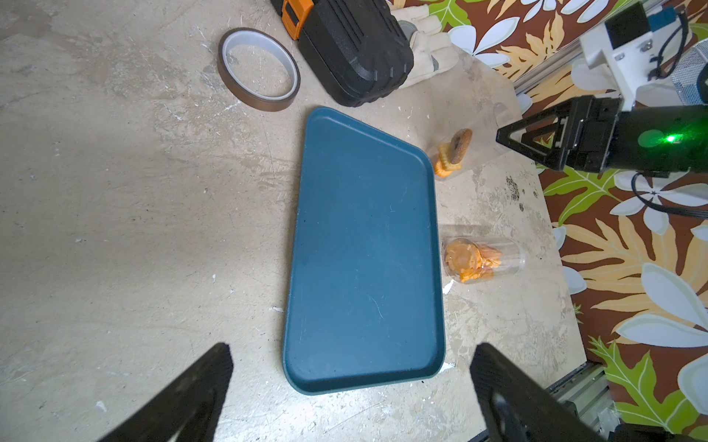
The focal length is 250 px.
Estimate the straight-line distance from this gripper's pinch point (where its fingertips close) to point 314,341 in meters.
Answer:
0.177

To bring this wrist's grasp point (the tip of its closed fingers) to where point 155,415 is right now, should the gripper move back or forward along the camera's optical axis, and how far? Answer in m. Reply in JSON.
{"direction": "back", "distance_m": 0.033}

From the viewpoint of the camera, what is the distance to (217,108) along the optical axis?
26.3 cm

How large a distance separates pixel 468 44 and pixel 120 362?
32.04 inches

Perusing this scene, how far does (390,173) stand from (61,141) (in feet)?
1.100

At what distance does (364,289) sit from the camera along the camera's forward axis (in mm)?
299

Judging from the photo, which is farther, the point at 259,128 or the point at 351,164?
the point at 351,164

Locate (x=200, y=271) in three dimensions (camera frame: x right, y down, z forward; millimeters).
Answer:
(-135, 44, 221)

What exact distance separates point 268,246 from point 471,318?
0.330 m

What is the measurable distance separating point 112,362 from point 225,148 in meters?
0.189

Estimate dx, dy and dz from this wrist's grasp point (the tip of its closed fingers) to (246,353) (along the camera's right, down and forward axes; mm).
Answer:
(-96, 64, 129)

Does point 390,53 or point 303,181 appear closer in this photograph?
point 303,181

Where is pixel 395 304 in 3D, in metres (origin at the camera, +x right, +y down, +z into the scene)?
(0.056, 0.103, 0.318)

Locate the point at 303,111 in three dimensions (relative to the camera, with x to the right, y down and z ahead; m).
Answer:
(-0.062, -0.129, 0.318)

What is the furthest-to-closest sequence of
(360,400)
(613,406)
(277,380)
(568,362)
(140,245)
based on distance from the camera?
(613,406) > (568,362) > (360,400) > (277,380) > (140,245)

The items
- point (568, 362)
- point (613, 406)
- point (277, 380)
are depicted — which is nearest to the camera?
point (277, 380)

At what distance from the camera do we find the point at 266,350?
233 mm

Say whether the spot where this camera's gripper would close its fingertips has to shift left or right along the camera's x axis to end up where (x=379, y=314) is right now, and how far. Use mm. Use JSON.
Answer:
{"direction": "right", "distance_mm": 34}

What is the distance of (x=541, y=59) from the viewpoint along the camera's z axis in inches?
27.30

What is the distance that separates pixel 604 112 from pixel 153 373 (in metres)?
0.443

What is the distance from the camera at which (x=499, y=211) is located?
0.512 meters

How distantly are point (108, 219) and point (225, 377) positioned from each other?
19.0 centimetres

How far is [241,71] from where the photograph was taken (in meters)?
0.286

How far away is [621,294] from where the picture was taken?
0.571m

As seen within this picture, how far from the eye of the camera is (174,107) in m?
0.241

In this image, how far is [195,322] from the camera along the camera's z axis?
0.690ft

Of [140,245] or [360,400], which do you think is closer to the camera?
[140,245]
